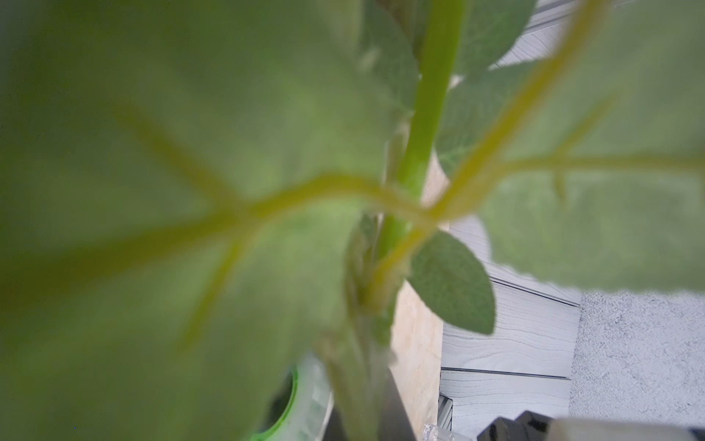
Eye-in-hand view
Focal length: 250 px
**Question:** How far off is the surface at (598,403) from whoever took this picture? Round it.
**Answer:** 44 centimetres, roughly.

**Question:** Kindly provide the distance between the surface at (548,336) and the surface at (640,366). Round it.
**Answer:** Roughly 13 centimetres in a straight line.

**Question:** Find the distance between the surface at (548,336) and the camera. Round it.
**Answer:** 46 centimetres, roughly.

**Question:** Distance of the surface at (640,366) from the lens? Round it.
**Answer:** The camera is 41 centimetres from the surface at (640,366).

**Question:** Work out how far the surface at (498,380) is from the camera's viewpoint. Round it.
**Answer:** The camera is 49 centimetres from the surface at (498,380).

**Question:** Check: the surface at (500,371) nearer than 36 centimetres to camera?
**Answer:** No.

